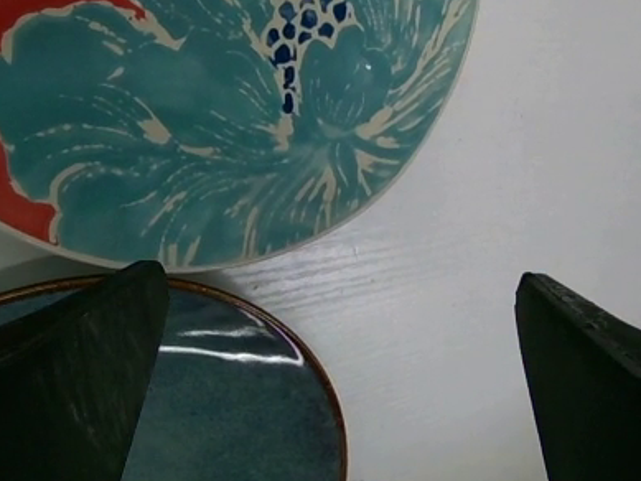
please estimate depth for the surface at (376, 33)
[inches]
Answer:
~9.6in
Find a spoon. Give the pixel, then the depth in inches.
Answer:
Can't see any spoon
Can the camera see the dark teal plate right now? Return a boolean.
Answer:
True
